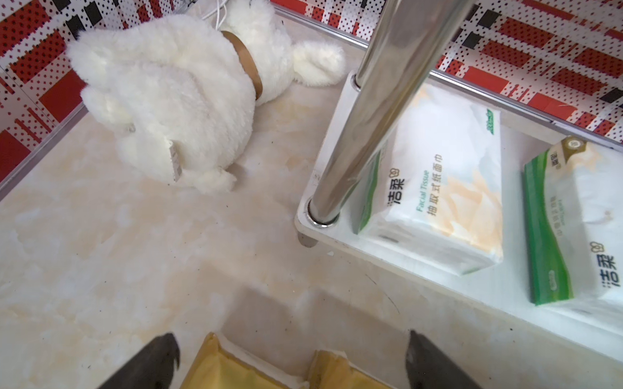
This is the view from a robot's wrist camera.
Of pixel (110, 192) and pixel (80, 328), which one is farther from the camera? -> Pixel (110, 192).
Does the camera see pixel (241, 266) from a shorter distance than pixel (521, 94)? True or false? -> True.
Could you check which is nearer to the camera, pixel (41, 53) or pixel (105, 366)? -> Pixel (105, 366).
Compute the depth of pixel (262, 201) in camera coordinates. I need it in inches. -> 11.8 inches.
Pixel (241, 266) is how far from pixel (41, 53)? I need it in inches. -> 12.8 inches.
How far is it from pixel (521, 94) over to pixel (105, 366)? I need it in inches. -> 26.4 inches.
